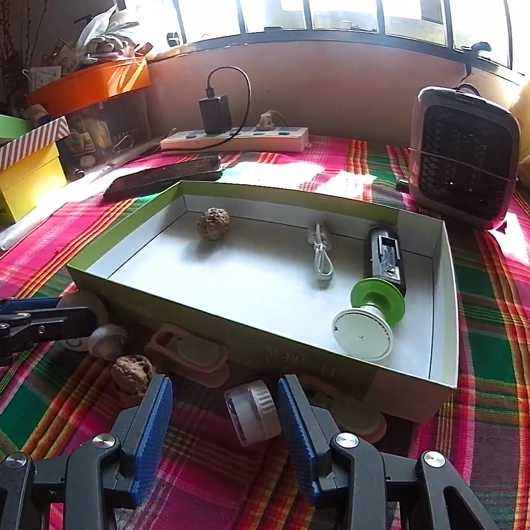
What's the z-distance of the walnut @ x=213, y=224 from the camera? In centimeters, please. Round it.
24
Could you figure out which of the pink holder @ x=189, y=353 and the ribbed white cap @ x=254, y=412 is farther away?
pink holder
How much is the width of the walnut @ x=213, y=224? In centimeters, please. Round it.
3
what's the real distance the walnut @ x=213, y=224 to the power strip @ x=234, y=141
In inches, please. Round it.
11
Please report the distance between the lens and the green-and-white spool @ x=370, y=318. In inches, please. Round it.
5
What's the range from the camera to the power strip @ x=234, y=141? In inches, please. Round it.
17
